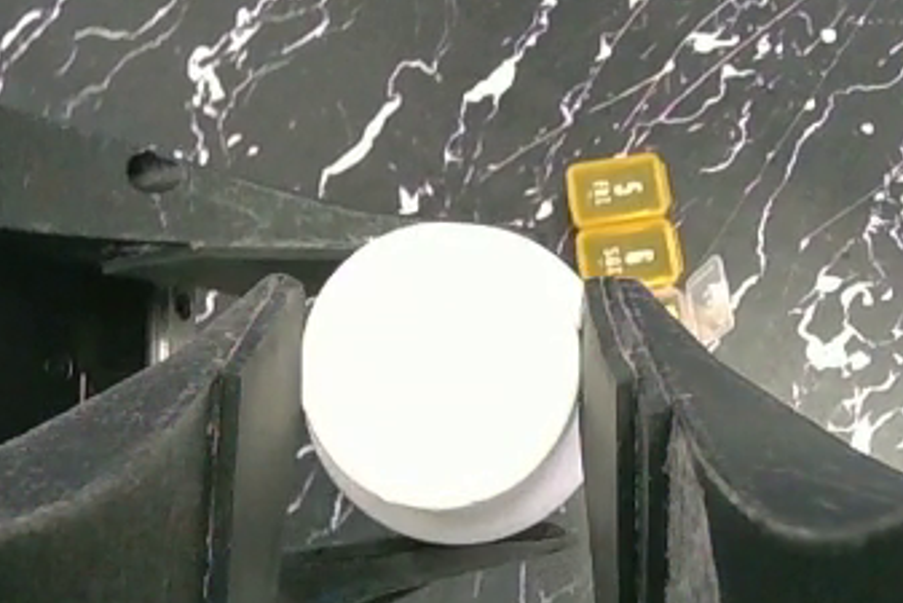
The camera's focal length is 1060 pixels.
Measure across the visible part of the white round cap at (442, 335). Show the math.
Real span ~ 4.9 cm
Edges: (442, 223), (442, 540)
Apparent span = 540 - 223 = 317 px
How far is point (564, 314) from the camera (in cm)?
14.7
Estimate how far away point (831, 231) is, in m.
0.448
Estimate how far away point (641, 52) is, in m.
0.492
